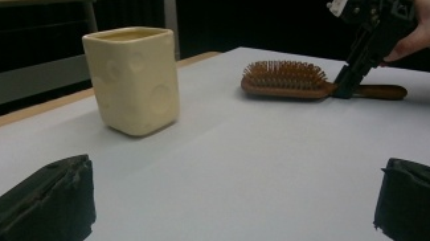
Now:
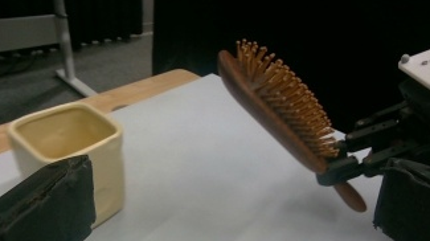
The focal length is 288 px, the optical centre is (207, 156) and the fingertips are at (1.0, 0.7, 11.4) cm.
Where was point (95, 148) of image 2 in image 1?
[154, 38]
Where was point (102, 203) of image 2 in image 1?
[160, 103]
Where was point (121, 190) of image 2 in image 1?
[176, 97]
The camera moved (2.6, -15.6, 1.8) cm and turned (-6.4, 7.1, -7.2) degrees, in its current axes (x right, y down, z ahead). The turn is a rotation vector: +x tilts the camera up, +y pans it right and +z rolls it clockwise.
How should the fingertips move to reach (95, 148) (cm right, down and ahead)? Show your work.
Match in image 1: (154, 38)
Lens distortion: small
With the camera's turn undone = (154, 38) rotated by (6.4, -7.1, 7.2) degrees = (131, -14)
Disparity in y = -14 − 148 = -162 px
Pixels from centre = -14 − 156 = -170 px
Depth = (focal length × move down − pixels from centre × move ahead) / disparity = (288 × (-15.6) − (-170) × 1.8) / (-162) = (-4492.8 − (-306)) / (-162) = -4186.8 / (-162) = 25.8 cm
Right of the camera = (x − centre x) × depth / focal length = (95 − 207) × 25.8 / 288 = -10.0 cm
Down from the camera = (y − centre y) × depth / focal length = (148 − 156) × 25.8 / 288 = -0.7 cm
Offset = (right, down, depth) − fingertips = (-10.0, -0.7, 25.8) − (1.0, 0.7, 11.4) = (-11.0, -1.4, 14.4) cm
Between the fingers? no
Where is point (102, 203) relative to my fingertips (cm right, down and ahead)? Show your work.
Match in image 1: (160, 103)
Lens distortion: small
With the camera's turn undone = (160, 103) rotated by (6.4, -7.1, 7.2) degrees = (130, 59)
Disparity in y = 59 − 203 = -144 px
Pixels from centre = 59 − 156 = -97 px
Depth = (focal length × move down − pixels from centre × move ahead) / disparity = (288 × (-15.6) − (-97) × 1.8) / (-144) = (-4492.8 − (-174.6)) / (-144) = -4318.2 / (-144) = 30.0 cm
Right of the camera = (x − centre x) × depth / focal length = (102 − 207) × 30.0 / 288 = -10.9 cm
Down from the camera = (y − centre y) × depth / focal length = (203 − 156) × 30.0 / 288 = 4.9 cm
Offset = (right, down, depth) − fingertips = (-10.9, 4.9, 30.0) − (1.0, 0.7, 11.4) = (-11.9, 4.2, 18.6) cm
Between the fingers? no
